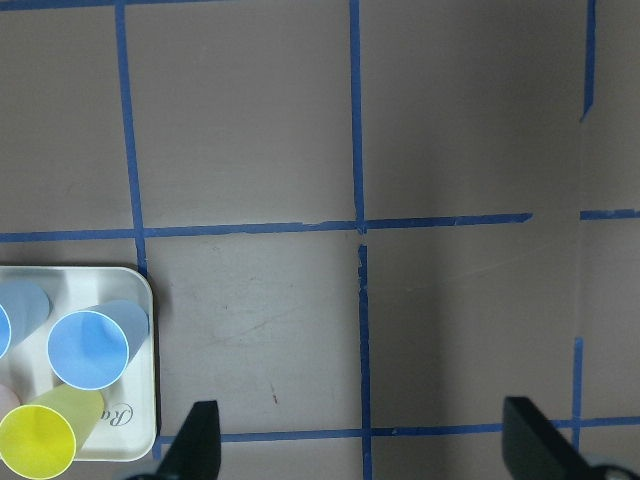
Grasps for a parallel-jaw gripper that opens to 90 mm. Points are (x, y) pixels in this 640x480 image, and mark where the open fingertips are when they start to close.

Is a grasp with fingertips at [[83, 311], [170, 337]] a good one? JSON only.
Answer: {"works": false, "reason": "finger_hits_object"}

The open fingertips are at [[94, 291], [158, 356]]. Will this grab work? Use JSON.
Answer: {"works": true}

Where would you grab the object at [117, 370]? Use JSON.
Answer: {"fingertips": [[69, 305], [144, 362]]}

